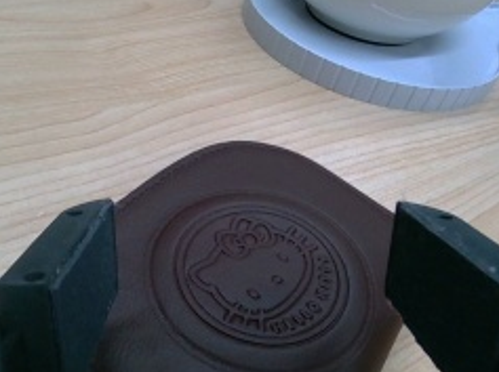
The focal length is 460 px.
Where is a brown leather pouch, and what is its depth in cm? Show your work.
Location: (253, 326)
Edges: (121, 284), (397, 331)
Size in pixels = sqrt((397 - 121)^2 + (331 - 284)^2) = 280 px
True size ≈ 7.7 cm
Depth = focal length * true size / size in pixels = 460 * 7.7 / 280 = 12.7 cm
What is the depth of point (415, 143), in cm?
23.2
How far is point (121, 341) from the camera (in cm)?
11.0
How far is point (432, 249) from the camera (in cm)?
8.5
